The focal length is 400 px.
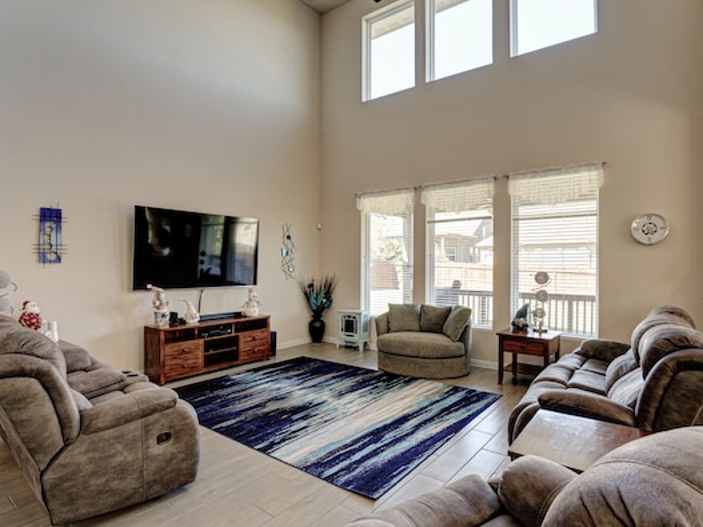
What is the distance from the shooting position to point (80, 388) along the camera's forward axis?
3.06 meters

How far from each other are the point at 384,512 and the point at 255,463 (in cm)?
181

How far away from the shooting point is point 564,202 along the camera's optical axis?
188 inches

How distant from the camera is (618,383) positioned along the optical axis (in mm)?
2703

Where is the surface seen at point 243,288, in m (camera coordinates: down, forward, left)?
(0.39, 6.10, 1.61)

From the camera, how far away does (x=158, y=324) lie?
4904mm

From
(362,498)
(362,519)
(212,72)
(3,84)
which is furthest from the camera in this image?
(212,72)

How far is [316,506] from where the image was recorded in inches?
92.4

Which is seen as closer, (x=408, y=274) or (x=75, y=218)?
(x=75, y=218)

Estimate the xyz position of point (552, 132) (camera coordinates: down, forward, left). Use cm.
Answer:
(-162, 488, -251)

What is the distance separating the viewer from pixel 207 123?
568 centimetres

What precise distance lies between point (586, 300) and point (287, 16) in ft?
20.7

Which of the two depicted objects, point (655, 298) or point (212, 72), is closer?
point (655, 298)

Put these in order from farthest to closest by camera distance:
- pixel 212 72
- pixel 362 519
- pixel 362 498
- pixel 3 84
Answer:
pixel 212 72 > pixel 3 84 > pixel 362 498 > pixel 362 519

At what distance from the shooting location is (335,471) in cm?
272

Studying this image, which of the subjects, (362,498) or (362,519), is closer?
(362,519)

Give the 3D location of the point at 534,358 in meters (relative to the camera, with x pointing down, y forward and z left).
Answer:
(1.20, 4.96, -2.33)

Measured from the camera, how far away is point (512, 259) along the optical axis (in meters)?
5.18

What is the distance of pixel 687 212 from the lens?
4039 mm

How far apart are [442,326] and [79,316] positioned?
4303 millimetres

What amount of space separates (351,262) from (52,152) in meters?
4.17

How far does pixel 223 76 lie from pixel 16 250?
11.2 ft

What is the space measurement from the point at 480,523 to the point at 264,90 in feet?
21.3
